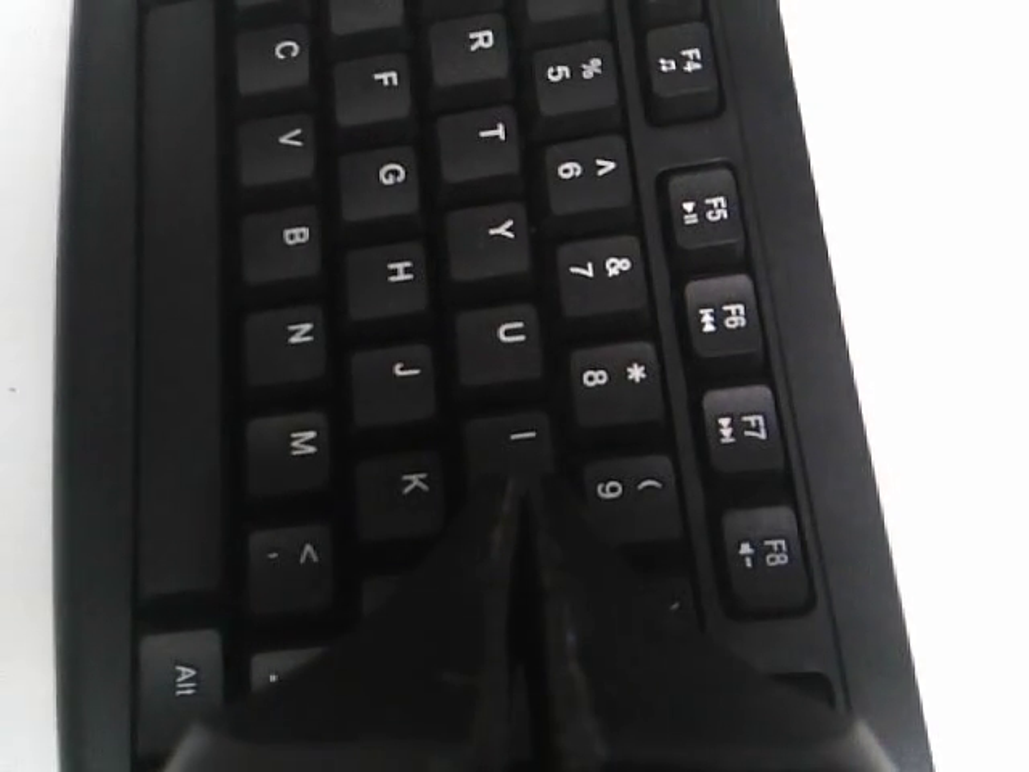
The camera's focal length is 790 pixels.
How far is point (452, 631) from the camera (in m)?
0.073
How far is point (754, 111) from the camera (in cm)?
14.2
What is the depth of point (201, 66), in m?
0.156
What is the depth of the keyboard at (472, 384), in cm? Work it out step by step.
True size ~ 14.3 cm
Opposite edges: (58, 386), (852, 384)
Size in the image = sqrt((852 - 58)**2 + (386 - 384)**2) = 794 px
Depth = focal length * true size / size in the image = 790 * 14.3 / 794 = 14.2 cm
